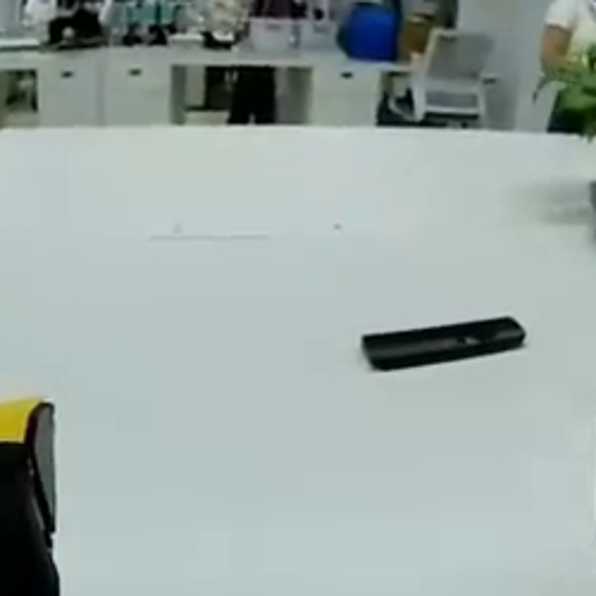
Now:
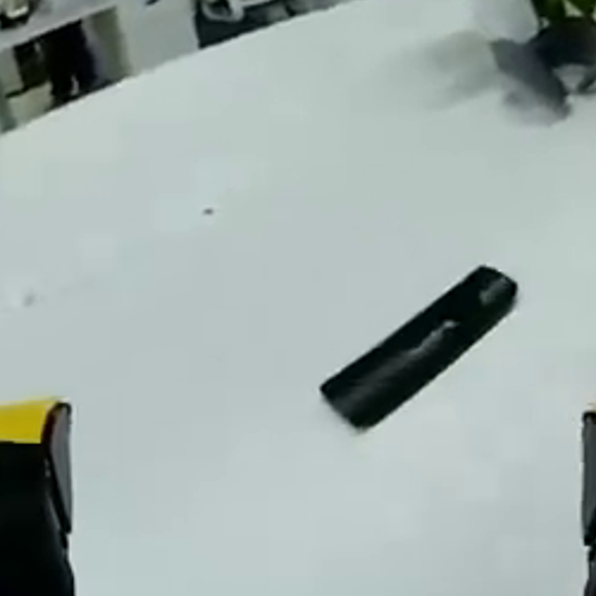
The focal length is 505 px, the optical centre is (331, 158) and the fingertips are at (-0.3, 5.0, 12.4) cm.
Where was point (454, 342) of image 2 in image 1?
[468, 349]
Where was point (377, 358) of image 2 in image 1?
[409, 337]
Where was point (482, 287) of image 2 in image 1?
[501, 328]
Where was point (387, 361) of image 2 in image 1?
[414, 341]
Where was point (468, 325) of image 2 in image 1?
[482, 345]
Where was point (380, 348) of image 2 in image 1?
[413, 332]
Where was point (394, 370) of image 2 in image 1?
[418, 349]
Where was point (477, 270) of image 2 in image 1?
[503, 318]
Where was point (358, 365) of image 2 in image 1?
[394, 335]
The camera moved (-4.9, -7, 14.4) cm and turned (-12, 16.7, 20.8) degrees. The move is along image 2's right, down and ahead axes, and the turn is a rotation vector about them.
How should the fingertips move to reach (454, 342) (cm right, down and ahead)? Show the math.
Match in image 1: (468, 349)
Lens distortion: large, but it has little effect on this depth
Corrected for the turn = (468, 349) rotated by (12, -16.7, -20.8) degrees = (352, 202)
Disparity in y = 202 - 342 = -140 px
Pixels from centre = 202 - 158 = 44 px
Depth = (focal length × move down - pixels from centre × move ahead) / disparity = (505 × (-7) - 44 × 14.4) / (-140) = (-3535 - 633.6) / (-140) = -4168.6 / (-140) = 29.8 cm
Right of the camera ≈ 7.7 cm
Down from the camera ≈ 11.6 cm
Offset = (right, down, depth) - fingertips = (7.7, 11.6, 29.8) - (-0.3, 5.0, 12.4) = (8.0, 6.6, 17.4) cm
Between the fingers? no
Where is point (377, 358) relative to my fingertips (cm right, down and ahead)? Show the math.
Match in image 1: (409, 337)
Lens distortion: large, but it has little effect on this depth
Corrected for the turn = (409, 337) rotated by (12, -16.7, -20.8) degrees = (300, 214)
Disparity in y = 214 - 358 = -144 px
Pixels from centre = 214 - 158 = 56 px
Depth = (focal length × move down - pixels from centre × move ahead) / disparity = (505 × (-7) - 56 × 14.4) / (-144) = (-3535 - 806.4) / (-144) = -4341.4 / (-144) = 30.1 cm
Right of the camera ≈ 2.9 cm
Down from the camera ≈ 12.7 cm
Offset = (right, down, depth) - fingertips = (2.9, 12.7, 30.1) - (-0.3, 5.0, 12.4) = (3.2, 7.7, 17.7) cm
Between the fingers? no
